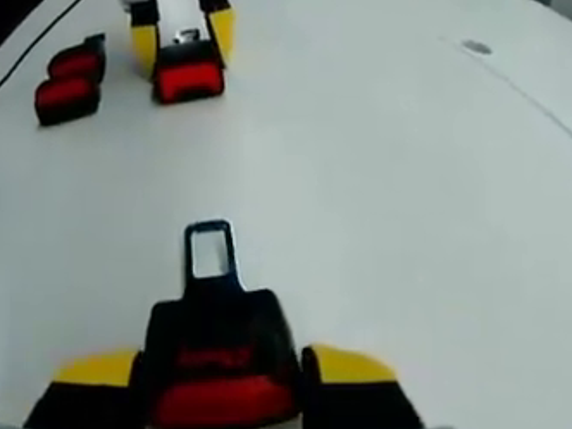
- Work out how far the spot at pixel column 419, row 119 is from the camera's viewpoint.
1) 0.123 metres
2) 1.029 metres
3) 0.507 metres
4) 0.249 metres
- 4
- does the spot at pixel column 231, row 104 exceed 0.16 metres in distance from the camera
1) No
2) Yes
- 2
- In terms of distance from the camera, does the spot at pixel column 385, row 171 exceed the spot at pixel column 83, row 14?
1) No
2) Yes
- 1
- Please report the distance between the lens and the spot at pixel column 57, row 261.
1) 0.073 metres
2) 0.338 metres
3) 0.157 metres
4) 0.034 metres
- 3
